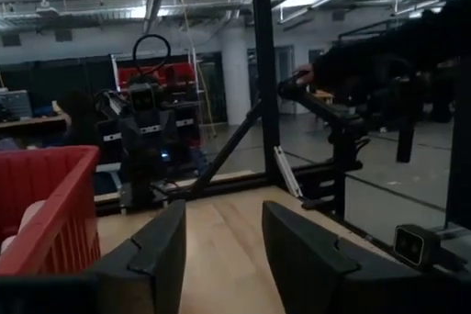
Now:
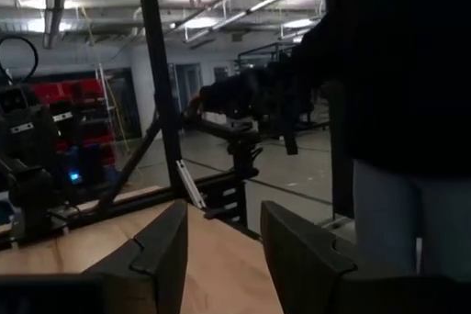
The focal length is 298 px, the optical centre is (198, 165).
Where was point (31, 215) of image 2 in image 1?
[139, 186]
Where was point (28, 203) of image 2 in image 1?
[136, 176]
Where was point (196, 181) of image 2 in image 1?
[293, 169]
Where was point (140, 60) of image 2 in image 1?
[230, 43]
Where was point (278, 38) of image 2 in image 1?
[391, 14]
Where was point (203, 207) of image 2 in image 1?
[300, 197]
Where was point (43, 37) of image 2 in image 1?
[143, 23]
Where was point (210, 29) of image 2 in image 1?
[309, 8]
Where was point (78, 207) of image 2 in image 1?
[177, 184]
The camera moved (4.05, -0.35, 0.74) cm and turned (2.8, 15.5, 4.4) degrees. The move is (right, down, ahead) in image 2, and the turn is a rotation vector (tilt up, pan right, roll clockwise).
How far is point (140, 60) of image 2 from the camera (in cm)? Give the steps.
Match in image 1: (230, 43)
Lens distortion: small
With the camera's turn undone = (230, 43) rotated by (-2.8, -15.5, -4.4) degrees = (140, 59)
Disparity in y = 59 - 60 = -1 px, too small to triangulate
Depth ~ 549.1 cm
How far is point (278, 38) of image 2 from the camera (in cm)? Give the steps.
Match in image 1: (391, 14)
Lens distortion: small
With the camera's turn undone = (391, 14) rotated by (-2.8, -15.5, -4.4) degrees = (279, 38)
Disparity in x = 279 - 278 = 1 px, too small to triangulate
Depth ~ 570.2 cm
